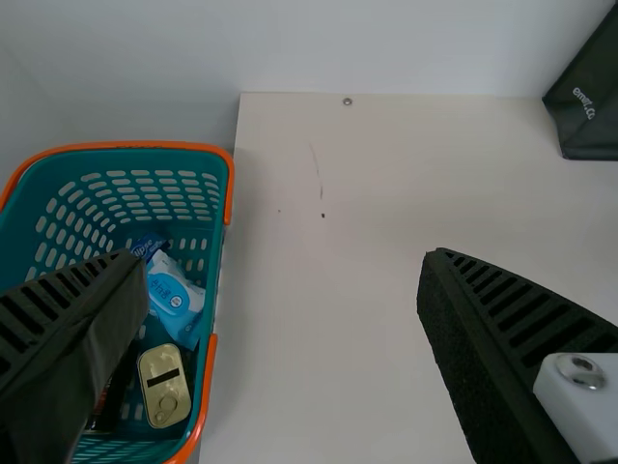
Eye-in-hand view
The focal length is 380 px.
Which is the far one, pixel (x=606, y=331) or pixel (x=39, y=132)? Tell me briefly.
That would be pixel (x=39, y=132).
Which is the far one, pixel (x=400, y=81) or pixel (x=323, y=392)? Tell me briefly.
That would be pixel (x=400, y=81).
Which is the far one, pixel (x=375, y=87) or pixel (x=374, y=264)? Tell me briefly.
That would be pixel (x=375, y=87).
Where along the depth axis is pixel (x=186, y=263), counting from the camera? Tell me briefly.
It's about 616 millimeters away.
Distance between pixel (x=39, y=132) and pixel (x=606, y=331) please
Tell me briefly.
My estimate is 748 millimeters.
What's the spatial distance between pixel (x=375, y=87) and pixel (x=374, y=264)? Tell me briefly.
About 291 millimeters apart.
